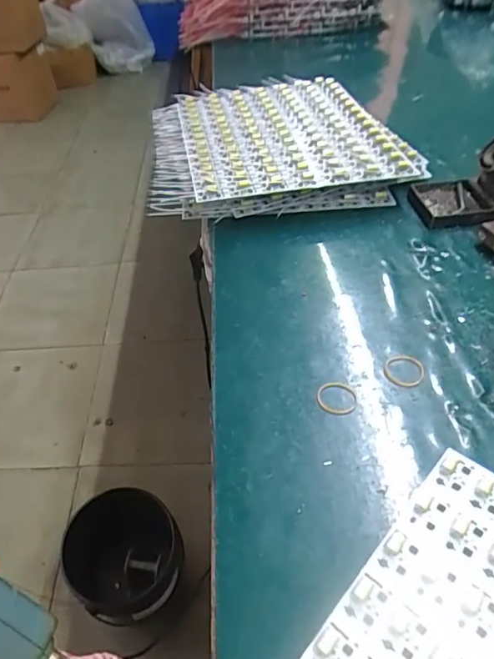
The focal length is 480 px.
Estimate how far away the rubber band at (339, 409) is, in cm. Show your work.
Edges: (315, 398), (357, 398)
True size ≈ 3.2 cm
Apparent size = 357 - 315 = 42 px
Depth = focal length × true size / apparent size = 480 × 3.2 / 42 = 36.6 cm
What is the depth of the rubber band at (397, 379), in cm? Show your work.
Edges: (383, 371), (424, 371)
True size ≈ 3.3 cm
Apparent size = 424 - 383 = 41 px
Depth = focal length × true size / apparent size = 480 × 3.3 / 41 = 38.6 cm
